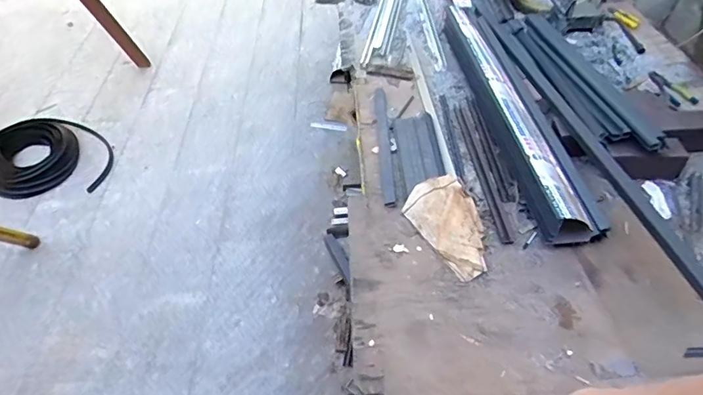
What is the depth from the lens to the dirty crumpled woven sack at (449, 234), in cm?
119.1
